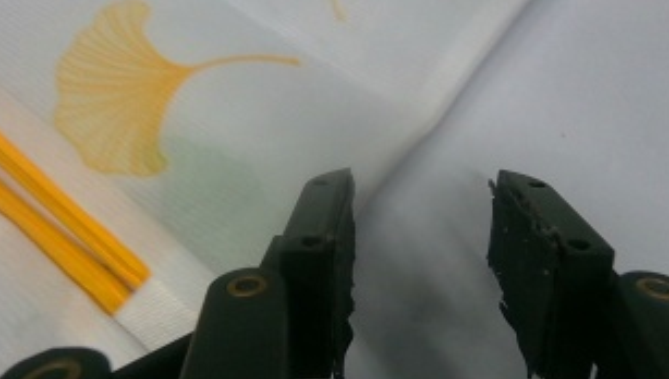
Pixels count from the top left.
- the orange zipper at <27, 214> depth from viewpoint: 12.2 cm.
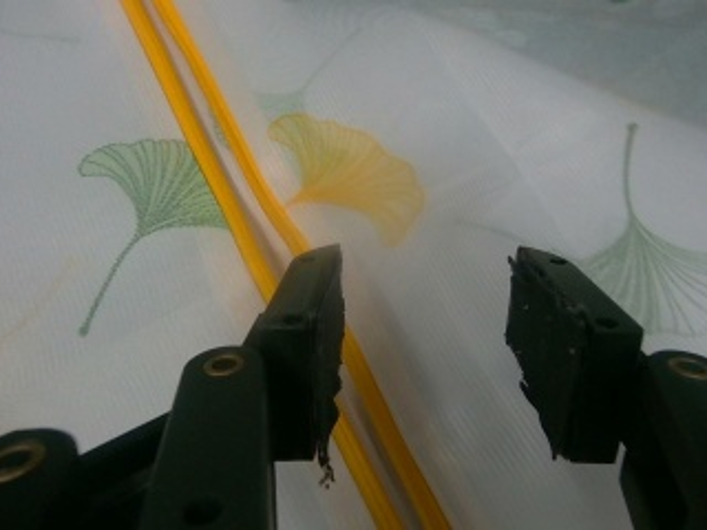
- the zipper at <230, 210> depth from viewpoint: 14.1 cm.
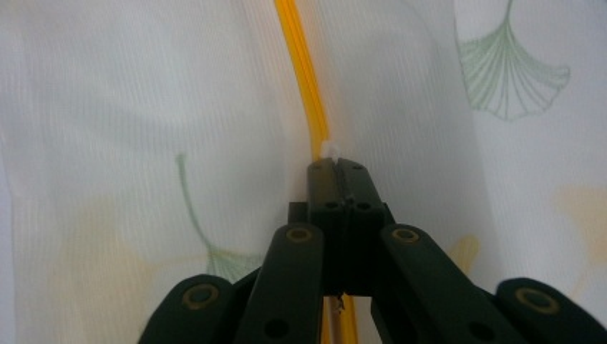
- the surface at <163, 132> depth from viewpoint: 10.3 cm.
